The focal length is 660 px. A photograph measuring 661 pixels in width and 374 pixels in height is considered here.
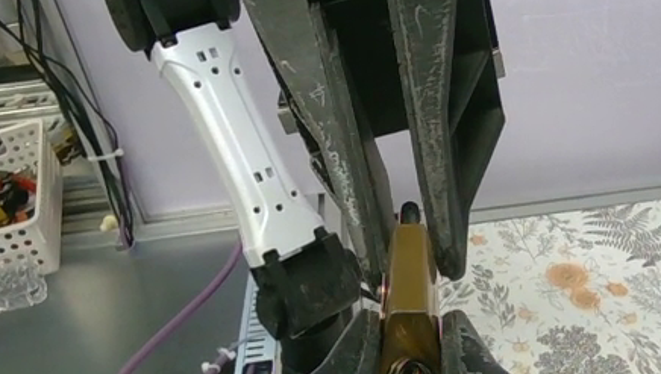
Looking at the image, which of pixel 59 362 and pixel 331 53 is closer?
pixel 331 53

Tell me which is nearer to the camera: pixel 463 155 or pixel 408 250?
pixel 408 250

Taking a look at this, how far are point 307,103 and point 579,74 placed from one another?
28.40 inches

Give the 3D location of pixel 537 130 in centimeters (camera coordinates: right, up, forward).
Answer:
(27.5, 7.5, 85.2)

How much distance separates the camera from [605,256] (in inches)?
27.64

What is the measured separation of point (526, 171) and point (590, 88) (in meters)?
0.140

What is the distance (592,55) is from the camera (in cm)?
79.3

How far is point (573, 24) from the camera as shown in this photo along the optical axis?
2.540 feet

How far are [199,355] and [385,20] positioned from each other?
54.7cm

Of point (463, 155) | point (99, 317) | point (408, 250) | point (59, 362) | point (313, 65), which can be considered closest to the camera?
point (408, 250)

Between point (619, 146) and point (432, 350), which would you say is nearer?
point (432, 350)

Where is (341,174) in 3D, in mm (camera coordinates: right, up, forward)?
(3, 3, 167)

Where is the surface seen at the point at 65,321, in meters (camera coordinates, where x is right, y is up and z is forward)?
(-0.290, -0.151, 0.757)

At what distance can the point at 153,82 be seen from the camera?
32.10 inches

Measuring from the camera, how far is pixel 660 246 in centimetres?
70.3

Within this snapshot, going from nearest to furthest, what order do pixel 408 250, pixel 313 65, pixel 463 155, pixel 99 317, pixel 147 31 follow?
pixel 408 250, pixel 313 65, pixel 463 155, pixel 147 31, pixel 99 317

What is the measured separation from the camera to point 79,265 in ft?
2.775

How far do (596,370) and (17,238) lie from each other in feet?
2.152

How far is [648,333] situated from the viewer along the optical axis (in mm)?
597

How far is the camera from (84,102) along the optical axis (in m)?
0.808

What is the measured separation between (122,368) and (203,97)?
0.310 m

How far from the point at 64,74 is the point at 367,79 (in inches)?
25.93

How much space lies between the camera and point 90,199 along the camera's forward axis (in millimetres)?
983
